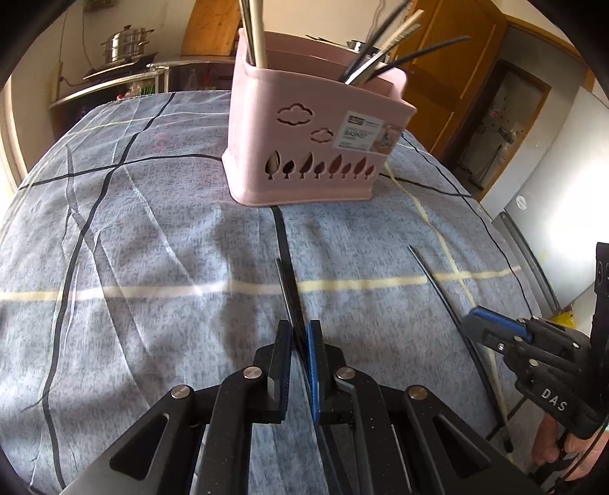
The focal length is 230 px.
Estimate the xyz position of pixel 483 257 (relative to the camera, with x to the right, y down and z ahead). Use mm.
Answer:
(233, -11, 234)

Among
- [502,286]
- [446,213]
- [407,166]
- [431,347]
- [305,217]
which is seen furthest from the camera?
[407,166]

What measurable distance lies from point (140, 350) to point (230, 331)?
5.4 centimetres

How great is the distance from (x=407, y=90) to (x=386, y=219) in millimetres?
1420

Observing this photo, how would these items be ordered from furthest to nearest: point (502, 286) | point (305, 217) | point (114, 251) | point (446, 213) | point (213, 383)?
point (446, 213), point (502, 286), point (305, 217), point (114, 251), point (213, 383)

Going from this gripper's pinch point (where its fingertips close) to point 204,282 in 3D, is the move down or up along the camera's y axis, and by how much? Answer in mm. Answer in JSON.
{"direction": "up", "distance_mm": 25}

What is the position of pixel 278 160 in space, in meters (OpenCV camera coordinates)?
(-0.017, -0.079, 0.163)

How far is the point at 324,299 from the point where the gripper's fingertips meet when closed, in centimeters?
2.6

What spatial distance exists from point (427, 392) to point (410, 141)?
1.759ft

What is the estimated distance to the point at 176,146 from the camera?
8.13 inches

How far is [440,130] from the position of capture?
128.5cm

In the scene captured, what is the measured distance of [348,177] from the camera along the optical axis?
204 millimetres

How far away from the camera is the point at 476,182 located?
2809 millimetres

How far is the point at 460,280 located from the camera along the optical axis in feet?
0.633

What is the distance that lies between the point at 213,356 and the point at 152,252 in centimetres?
8.0

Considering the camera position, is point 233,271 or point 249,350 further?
point 233,271

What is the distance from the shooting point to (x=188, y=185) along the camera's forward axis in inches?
6.93

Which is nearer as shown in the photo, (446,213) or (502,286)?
(502,286)

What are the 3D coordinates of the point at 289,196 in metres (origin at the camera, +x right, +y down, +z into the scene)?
(-0.010, -0.059, 0.190)

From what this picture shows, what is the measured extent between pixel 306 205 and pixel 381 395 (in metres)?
0.162

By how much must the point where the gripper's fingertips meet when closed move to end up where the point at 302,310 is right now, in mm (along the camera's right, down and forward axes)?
(1, -9, 8)

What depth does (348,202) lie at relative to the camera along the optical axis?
0.213 m

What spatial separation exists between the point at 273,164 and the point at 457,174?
3576 millimetres

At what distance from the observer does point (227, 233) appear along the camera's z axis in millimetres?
155

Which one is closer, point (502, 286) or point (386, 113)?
point (386, 113)

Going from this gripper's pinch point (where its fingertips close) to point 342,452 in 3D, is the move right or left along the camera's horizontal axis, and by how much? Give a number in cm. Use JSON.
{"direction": "right", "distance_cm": 2.2}

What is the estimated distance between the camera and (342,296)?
15.2cm
